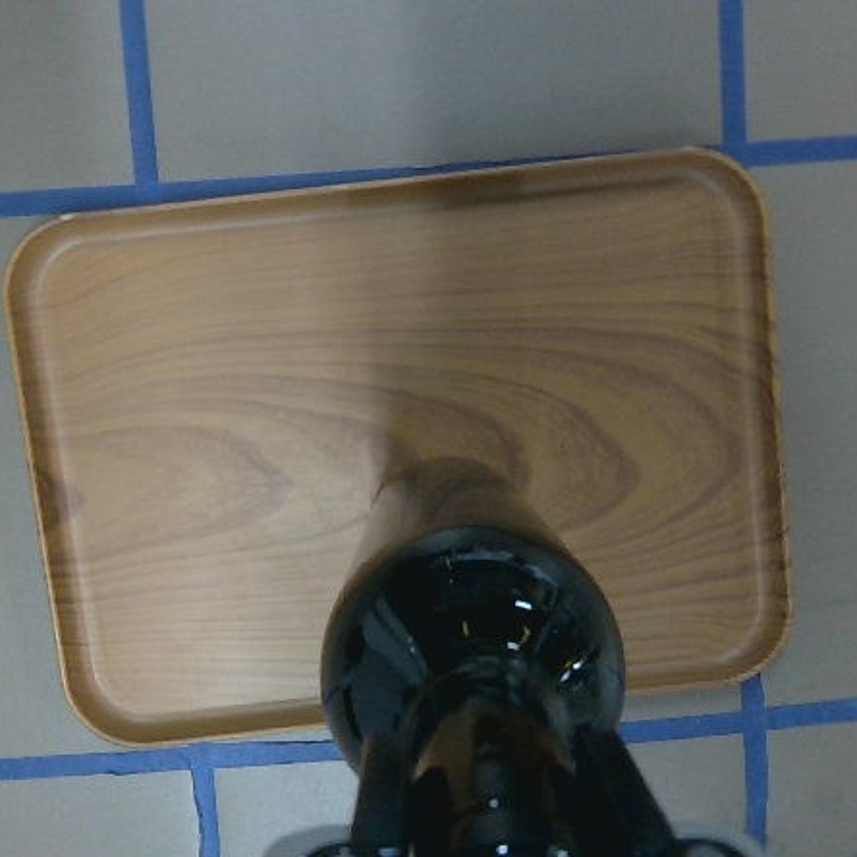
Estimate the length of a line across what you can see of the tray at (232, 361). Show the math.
Actual size: about 31.4 cm
Edges: (36, 487), (775, 408)
Apparent size = sqrt((775 - 36)^2 + (487 - 408)^2) = 743 px
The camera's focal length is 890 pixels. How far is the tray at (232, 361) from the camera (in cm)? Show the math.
Distance from the camera = focal length * actual size / apparent size = 890 * 31.4 / 743 = 37.6 cm
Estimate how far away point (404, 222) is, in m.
0.368
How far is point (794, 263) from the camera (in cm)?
37.4
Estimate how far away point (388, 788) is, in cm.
13.8
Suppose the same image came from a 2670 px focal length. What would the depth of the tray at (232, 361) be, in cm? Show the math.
Distance from the camera = focal length * actual size / apparent size = 2670 * 31.4 / 743 = 112.8 cm
